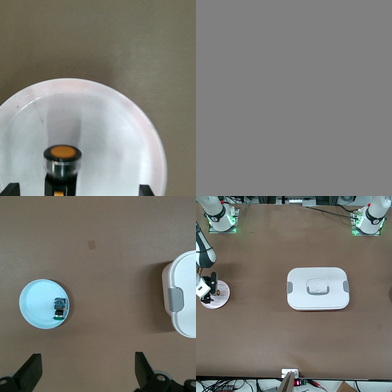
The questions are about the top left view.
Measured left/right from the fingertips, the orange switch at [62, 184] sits 1.7 centimeters to the left.
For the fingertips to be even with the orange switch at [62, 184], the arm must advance 1.1 centimeters.
